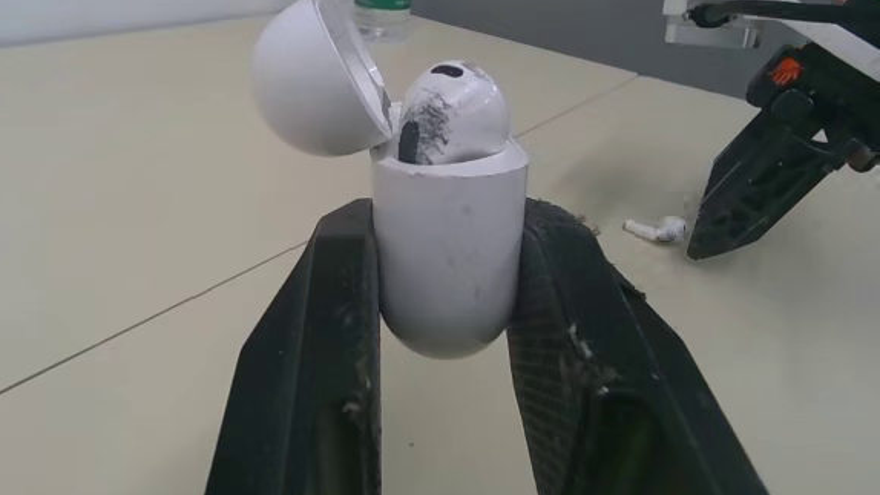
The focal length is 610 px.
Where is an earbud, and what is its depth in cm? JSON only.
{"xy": [456, 112], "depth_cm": 7.4}
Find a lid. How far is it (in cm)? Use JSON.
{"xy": [319, 91], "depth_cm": 7.5}
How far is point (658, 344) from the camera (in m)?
0.064
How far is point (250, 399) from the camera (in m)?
0.060
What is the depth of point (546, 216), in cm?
8.0
